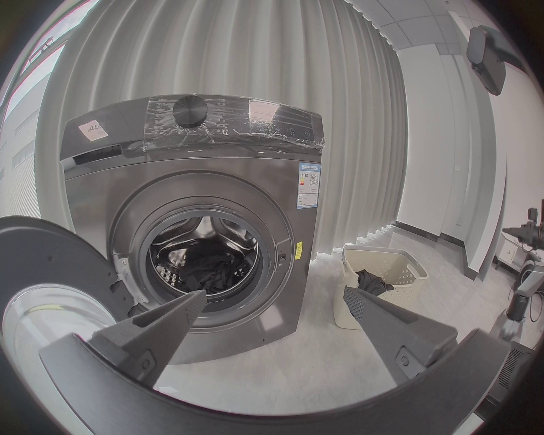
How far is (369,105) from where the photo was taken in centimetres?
93.4

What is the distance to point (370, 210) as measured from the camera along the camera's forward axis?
53.37 inches

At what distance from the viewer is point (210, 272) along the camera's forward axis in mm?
506

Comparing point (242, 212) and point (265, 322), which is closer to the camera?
point (242, 212)

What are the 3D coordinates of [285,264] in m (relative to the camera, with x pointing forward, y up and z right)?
(0.397, -0.131, 0.039)

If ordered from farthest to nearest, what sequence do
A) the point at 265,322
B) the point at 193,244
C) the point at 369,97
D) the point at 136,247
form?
the point at 369,97 > the point at 193,244 > the point at 265,322 > the point at 136,247

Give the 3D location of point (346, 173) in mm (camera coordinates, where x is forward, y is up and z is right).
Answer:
(1054, 345, 589)

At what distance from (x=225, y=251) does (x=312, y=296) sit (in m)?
0.57

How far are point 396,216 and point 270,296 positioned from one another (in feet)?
7.90

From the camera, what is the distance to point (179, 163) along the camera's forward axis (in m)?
0.22

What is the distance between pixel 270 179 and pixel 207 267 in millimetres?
429

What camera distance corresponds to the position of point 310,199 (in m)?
0.36

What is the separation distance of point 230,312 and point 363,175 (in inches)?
53.66

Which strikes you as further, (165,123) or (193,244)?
(193,244)

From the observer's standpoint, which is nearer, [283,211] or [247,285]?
[283,211]

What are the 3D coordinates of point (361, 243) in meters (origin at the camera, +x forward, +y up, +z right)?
(1.397, -0.279, 0.949)

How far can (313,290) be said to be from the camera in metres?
0.83

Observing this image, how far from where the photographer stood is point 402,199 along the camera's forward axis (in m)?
1.75

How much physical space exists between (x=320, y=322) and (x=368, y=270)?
1.226ft

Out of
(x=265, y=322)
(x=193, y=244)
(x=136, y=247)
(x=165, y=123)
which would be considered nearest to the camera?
(x=165, y=123)

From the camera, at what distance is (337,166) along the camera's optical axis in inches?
38.24

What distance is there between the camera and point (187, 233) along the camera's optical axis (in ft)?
1.75

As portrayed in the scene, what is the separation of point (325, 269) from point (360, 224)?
0.72 m
